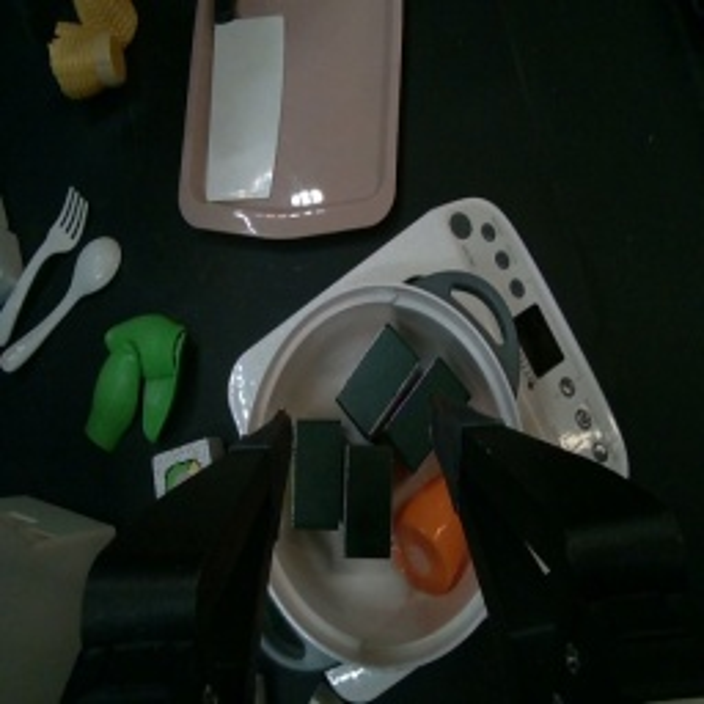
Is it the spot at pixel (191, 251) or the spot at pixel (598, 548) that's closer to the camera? the spot at pixel (598, 548)
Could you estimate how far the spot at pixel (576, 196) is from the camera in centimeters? 26.4 centimeters
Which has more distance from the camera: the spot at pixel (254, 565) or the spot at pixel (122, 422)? the spot at pixel (122, 422)
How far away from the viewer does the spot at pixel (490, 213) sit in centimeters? 25.0 centimeters
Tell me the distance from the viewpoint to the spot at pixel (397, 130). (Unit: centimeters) 28.6 centimeters
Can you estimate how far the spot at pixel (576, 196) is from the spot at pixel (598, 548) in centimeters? 23.9 centimeters
